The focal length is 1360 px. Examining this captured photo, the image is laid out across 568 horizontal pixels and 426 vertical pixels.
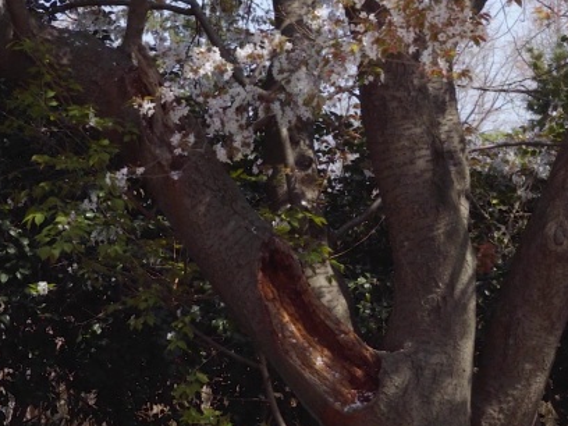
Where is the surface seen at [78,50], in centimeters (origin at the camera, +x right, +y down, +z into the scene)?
(-92, -74, 630)

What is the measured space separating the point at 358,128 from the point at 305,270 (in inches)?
74.6

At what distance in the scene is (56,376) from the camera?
8468 mm

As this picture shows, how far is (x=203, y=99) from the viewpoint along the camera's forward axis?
670 centimetres

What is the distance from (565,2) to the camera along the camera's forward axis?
6.01m

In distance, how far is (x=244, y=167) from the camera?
26.4 ft

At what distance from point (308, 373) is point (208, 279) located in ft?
2.14

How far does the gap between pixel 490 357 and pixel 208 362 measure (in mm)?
2465

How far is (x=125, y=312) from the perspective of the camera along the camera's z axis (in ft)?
26.4

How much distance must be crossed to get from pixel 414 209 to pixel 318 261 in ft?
1.64

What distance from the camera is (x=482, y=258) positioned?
712 cm

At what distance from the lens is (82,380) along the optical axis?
839 centimetres

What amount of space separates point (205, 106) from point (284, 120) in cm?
40

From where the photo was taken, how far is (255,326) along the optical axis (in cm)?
610

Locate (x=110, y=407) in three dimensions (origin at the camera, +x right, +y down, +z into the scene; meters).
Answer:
(-1.06, 1.20, 8.54)

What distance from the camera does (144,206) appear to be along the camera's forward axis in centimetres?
682

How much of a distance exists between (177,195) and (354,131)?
2.00 meters

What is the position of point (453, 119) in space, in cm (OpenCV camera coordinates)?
(81, -45, 642)
